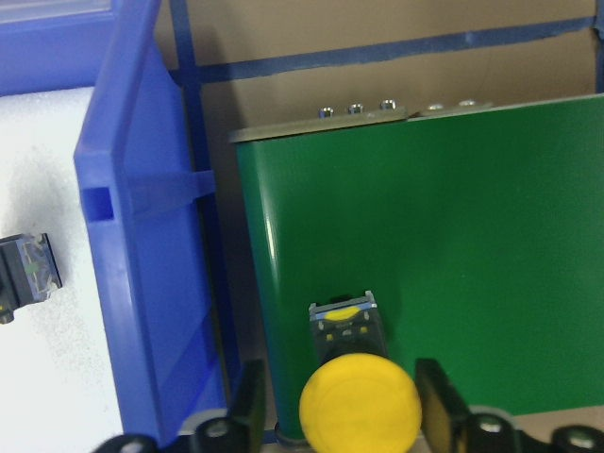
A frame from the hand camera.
nearest fingertip candidate the yellow button @ <360, 401> vs the blue bin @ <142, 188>	The yellow button
